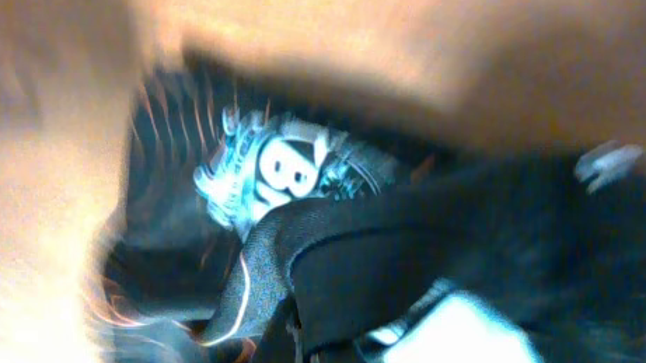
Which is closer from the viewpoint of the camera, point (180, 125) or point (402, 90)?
point (402, 90)

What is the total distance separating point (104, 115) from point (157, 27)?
5.8 centimetres

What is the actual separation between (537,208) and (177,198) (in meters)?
0.15

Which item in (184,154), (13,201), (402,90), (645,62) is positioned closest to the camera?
(645,62)

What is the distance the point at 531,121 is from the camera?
0.511 ft

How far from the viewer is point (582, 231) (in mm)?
153

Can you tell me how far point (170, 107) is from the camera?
0.21 m

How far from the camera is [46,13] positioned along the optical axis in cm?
24.6

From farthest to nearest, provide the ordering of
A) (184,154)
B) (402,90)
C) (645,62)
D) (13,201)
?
(13,201) > (184,154) > (402,90) > (645,62)

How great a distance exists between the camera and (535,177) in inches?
6.15

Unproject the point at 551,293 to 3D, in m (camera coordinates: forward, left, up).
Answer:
(0.158, -0.077, -0.038)

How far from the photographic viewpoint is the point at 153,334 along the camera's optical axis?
21.4 cm

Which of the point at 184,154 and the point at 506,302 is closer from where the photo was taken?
the point at 506,302

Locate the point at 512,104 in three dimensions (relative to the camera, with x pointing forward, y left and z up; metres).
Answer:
(0.158, -0.065, 0.027)

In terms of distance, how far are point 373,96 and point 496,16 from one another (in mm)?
51

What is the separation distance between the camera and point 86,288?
0.851 ft

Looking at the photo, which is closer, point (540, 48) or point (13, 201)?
point (540, 48)

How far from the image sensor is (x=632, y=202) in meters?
0.15

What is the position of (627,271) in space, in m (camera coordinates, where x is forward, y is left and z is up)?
(0.149, -0.097, -0.029)

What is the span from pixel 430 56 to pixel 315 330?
0.390 ft

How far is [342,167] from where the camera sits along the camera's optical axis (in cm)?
17.9

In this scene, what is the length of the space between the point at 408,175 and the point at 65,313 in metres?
0.23

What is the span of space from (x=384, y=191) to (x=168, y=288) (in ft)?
0.37
